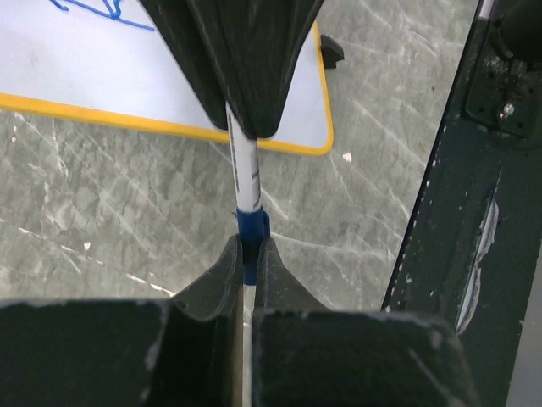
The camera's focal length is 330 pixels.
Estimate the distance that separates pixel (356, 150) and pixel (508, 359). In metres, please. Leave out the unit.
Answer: 0.221
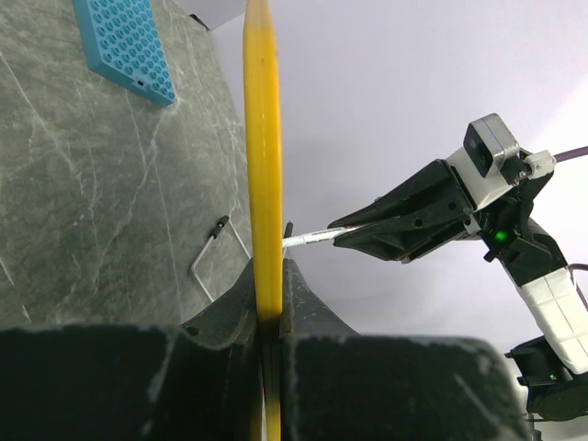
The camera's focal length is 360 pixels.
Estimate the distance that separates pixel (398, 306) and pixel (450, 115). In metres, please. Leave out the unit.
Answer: 0.439
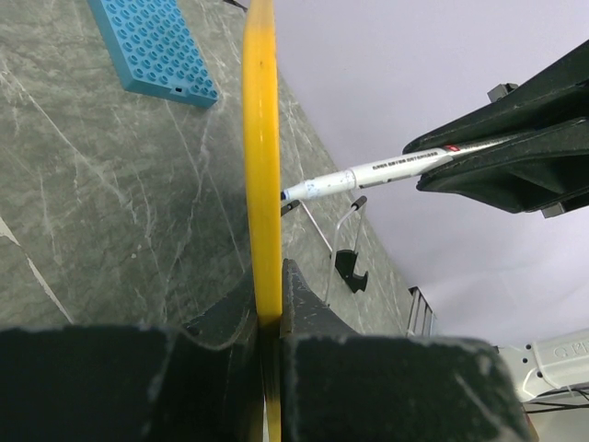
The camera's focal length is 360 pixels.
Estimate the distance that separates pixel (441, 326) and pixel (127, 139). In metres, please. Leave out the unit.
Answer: 0.776
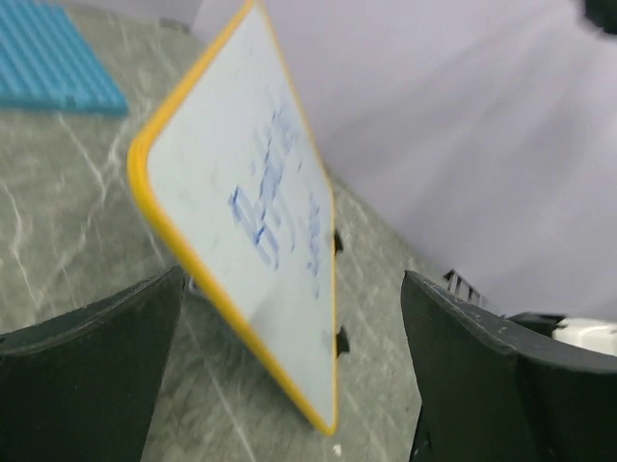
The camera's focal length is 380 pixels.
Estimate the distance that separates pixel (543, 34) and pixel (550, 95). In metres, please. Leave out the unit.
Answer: 0.087
